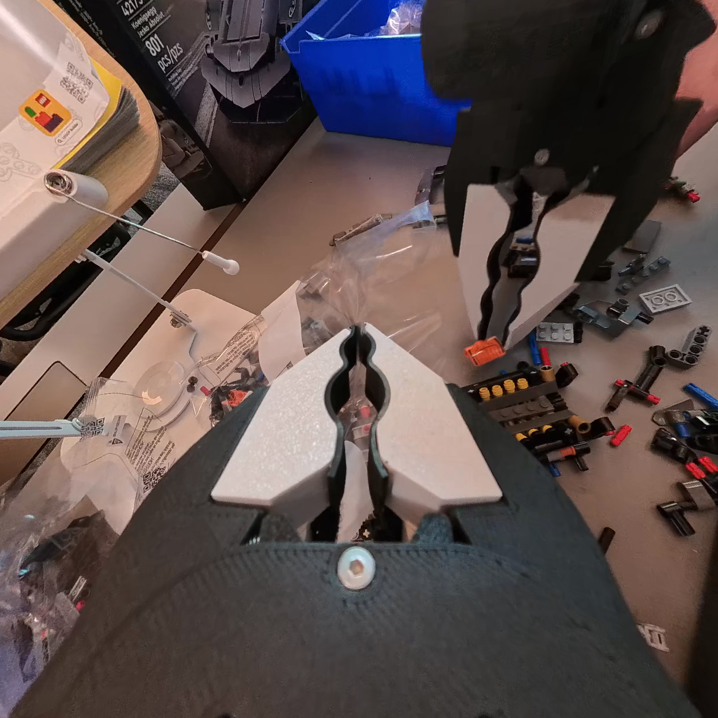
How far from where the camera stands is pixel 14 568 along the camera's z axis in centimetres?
25.8

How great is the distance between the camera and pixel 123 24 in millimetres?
262

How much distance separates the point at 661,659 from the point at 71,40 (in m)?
0.41

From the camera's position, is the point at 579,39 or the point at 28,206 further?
the point at 28,206

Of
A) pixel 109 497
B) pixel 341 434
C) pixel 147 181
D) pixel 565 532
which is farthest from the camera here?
pixel 109 497

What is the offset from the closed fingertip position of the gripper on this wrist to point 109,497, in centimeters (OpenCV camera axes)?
(-22.6, 14.0, 12.1)

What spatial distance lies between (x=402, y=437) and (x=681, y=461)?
204mm

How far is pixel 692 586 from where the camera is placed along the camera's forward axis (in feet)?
0.51

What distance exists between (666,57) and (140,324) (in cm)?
46.6

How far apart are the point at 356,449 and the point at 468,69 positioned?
0.620 feet

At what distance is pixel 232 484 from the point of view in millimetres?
66

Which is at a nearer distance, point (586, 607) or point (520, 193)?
point (586, 607)

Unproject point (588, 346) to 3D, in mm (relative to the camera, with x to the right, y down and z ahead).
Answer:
(165, -9, 218)

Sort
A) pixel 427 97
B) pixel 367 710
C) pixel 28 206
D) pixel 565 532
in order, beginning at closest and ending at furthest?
1. pixel 367 710
2. pixel 565 532
3. pixel 28 206
4. pixel 427 97

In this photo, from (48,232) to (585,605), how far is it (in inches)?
9.87

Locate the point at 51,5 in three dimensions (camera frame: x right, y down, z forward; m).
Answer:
(-0.166, -0.191, 0.162)

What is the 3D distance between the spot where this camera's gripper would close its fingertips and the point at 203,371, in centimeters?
22.1

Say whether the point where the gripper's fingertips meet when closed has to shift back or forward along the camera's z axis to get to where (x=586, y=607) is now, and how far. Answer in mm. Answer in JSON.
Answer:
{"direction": "back", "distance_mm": 104}

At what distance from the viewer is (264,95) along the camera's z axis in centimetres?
38.4

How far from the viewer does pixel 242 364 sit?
0.969 ft

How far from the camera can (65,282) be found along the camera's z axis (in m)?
0.98

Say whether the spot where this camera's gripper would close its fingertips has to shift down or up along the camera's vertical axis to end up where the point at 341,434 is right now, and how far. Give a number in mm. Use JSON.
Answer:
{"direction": "down", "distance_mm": 35}

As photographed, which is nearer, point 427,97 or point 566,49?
point 566,49

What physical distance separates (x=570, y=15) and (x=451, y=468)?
93mm

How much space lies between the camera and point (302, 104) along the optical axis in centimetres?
43.4

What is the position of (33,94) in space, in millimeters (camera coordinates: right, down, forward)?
(-163, -132, 150)

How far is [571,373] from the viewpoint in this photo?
19.2 centimetres
